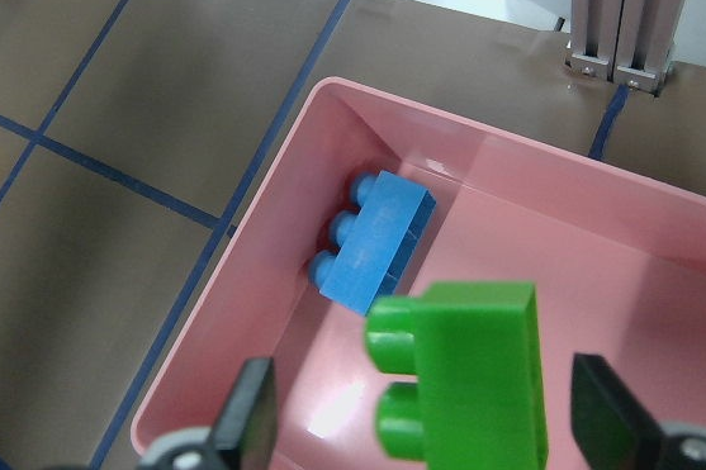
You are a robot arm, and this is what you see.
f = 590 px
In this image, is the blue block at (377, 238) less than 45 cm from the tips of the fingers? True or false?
true
